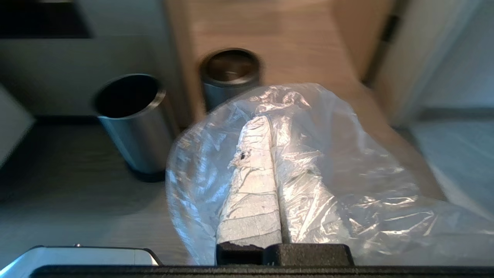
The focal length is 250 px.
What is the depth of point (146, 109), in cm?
67.5
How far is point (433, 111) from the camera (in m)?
1.044
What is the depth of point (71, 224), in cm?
78.8
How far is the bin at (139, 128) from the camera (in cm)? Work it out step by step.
Real size ~ 19.7 cm
Endpoints: (114, 143), (171, 109)
Apparent size = sqrt((171 - 114)**2 + (143 - 109)**2) = 66 px
Depth = focal length * real size / apparent size = 250 * 19.7 / 66 = 74.6 cm
